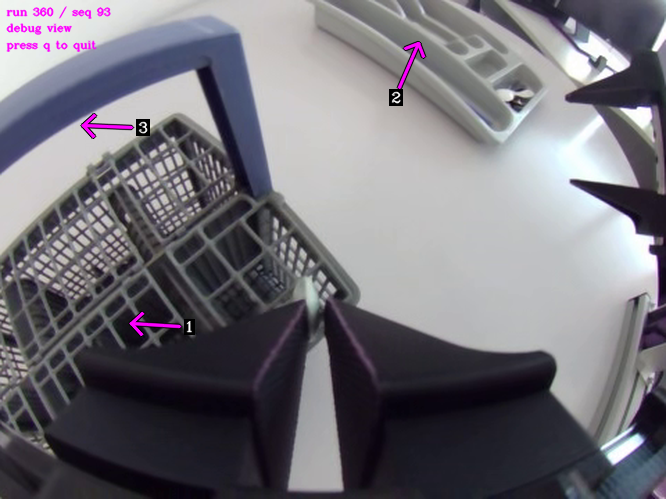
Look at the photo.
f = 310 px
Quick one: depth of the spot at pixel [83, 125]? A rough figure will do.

11 inches.

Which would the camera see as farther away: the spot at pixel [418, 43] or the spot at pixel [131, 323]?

The spot at pixel [418, 43].

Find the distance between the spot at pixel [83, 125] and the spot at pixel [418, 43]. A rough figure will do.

19 inches.

